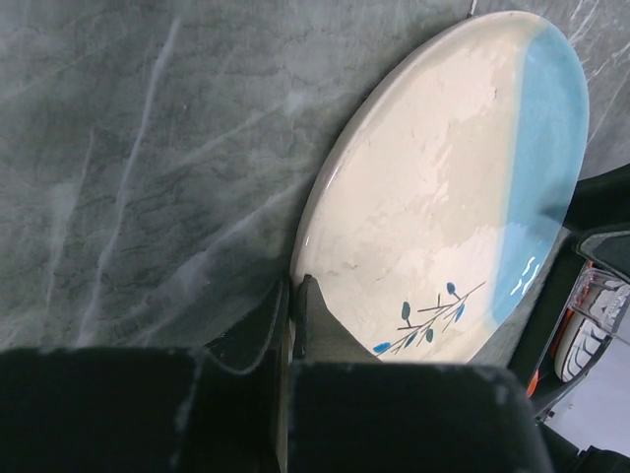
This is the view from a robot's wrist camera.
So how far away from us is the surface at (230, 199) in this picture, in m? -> ~0.125 metres.
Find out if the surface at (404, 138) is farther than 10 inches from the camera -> No.
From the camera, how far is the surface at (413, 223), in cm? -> ~17.7 centimetres.
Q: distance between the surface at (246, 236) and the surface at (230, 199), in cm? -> ~1.5 centimetres.
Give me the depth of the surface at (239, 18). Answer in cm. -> ~10.5 centimetres.
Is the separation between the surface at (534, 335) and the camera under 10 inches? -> No.
